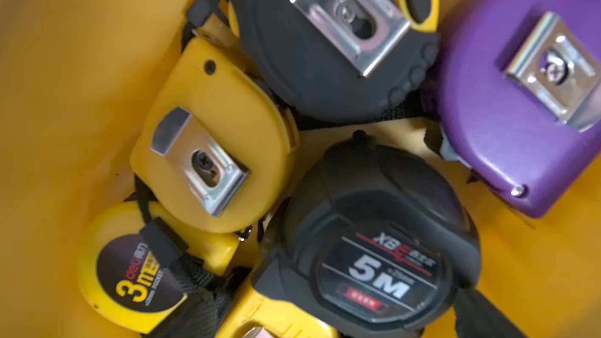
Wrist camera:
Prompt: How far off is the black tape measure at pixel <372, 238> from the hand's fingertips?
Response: About 3.0 cm.

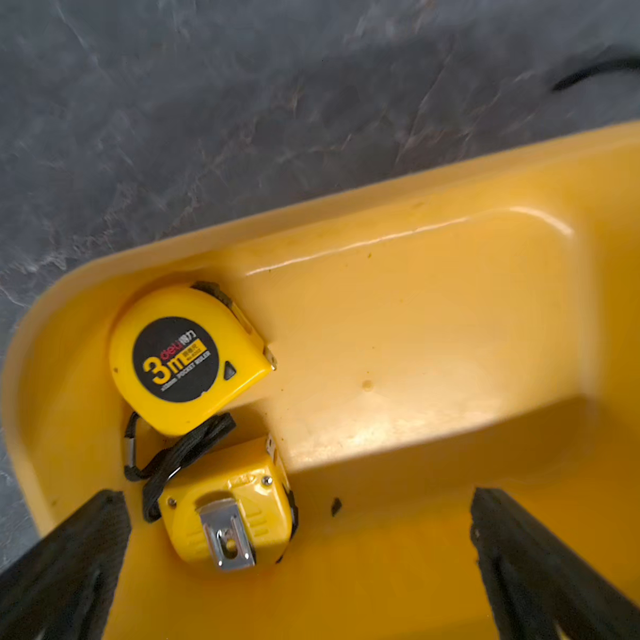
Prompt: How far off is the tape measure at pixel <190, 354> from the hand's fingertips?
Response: About 7.2 cm.

